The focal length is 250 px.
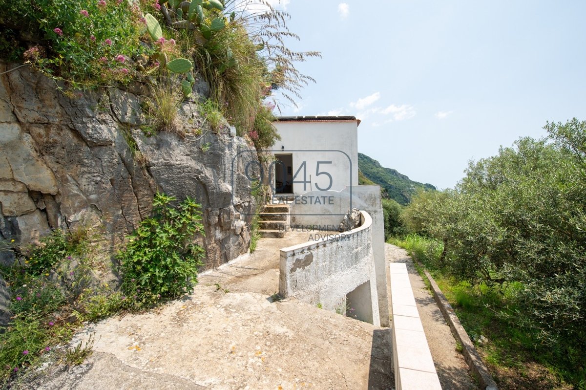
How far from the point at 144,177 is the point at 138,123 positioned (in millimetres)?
825

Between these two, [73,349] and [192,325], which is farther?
[192,325]

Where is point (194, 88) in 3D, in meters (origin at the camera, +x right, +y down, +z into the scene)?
(-1.94, -2.10, 4.84)

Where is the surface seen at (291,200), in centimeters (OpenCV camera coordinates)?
(-5, 21, 987)

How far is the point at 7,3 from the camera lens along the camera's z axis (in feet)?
8.46

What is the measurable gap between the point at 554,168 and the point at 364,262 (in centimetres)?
437

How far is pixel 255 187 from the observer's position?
6992mm

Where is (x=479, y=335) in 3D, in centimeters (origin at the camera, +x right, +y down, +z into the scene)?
(430, 324, 566)

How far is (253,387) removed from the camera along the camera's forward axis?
2377 millimetres

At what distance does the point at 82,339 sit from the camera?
2.70m

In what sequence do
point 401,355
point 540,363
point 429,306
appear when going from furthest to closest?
point 429,306, point 540,363, point 401,355

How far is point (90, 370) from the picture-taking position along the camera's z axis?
2.36 meters

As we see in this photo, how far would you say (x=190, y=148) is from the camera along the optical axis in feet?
14.3

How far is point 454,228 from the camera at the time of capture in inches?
273

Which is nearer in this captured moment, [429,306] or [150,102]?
[150,102]

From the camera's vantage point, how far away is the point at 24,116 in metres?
2.80

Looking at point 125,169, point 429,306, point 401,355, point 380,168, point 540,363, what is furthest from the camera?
point 380,168

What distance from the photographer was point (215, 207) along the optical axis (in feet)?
15.7

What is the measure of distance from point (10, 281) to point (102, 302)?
2.96ft

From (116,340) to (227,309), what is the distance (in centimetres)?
128

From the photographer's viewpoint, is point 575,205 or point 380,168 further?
point 380,168

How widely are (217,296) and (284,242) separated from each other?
303cm

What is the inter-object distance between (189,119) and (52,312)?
10.8ft
